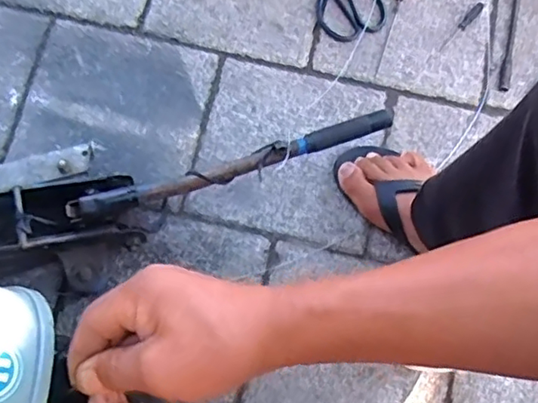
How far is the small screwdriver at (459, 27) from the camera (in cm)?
86.6
